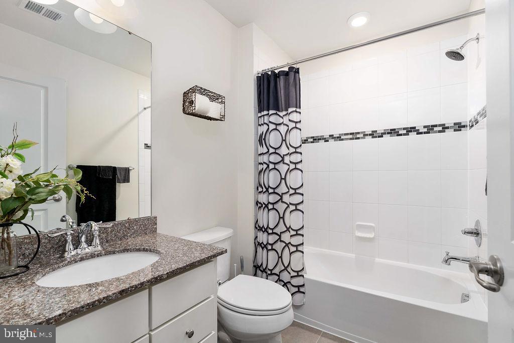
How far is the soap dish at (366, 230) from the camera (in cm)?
220.2
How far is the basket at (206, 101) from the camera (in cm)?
161.7
